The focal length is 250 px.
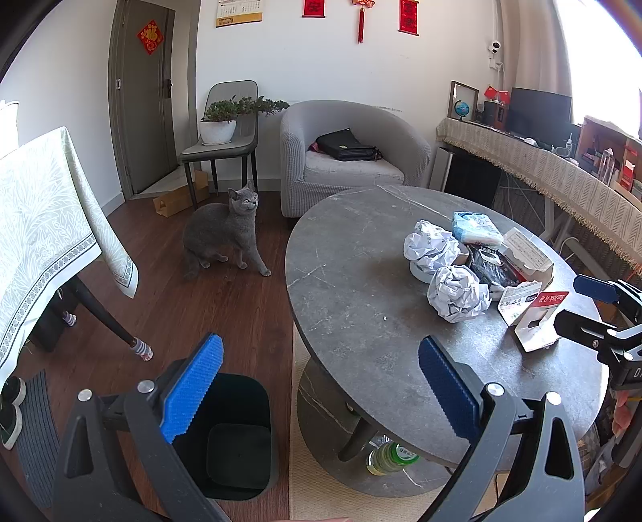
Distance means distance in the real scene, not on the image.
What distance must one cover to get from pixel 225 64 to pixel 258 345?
1.675 metres

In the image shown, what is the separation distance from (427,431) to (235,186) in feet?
6.051

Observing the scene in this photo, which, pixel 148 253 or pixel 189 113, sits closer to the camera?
pixel 148 253

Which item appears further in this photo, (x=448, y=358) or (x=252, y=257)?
(x=252, y=257)

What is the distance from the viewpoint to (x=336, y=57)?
1147 mm

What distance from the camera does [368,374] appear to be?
0.148 metres

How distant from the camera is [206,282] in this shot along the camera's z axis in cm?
95.0

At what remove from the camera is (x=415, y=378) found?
5.72 inches

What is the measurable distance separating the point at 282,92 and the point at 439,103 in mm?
1084

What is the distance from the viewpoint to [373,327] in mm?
180

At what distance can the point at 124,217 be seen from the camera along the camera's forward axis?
4.634ft

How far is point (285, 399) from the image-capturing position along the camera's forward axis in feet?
1.978

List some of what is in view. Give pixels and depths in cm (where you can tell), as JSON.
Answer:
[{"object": "grey armchair", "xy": [354, 172], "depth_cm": 104.7}, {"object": "cloth-covered table", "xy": [48, 224]}, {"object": "green bottle", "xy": [389, 458], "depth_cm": 27.8}, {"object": "dark bin", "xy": [244, 401], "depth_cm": 43.8}, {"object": "potted plant", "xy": [218, 120], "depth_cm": 104.2}, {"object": "grey cat", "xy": [228, 237], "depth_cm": 87.8}]

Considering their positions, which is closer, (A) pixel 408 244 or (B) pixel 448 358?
(B) pixel 448 358

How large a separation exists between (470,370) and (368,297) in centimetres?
13.1

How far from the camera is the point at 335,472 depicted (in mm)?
355

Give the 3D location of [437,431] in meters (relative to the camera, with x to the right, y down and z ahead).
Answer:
(0.073, 0.101, 0.113)

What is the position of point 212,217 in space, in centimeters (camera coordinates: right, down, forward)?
(-39.0, -18.1, 83.8)
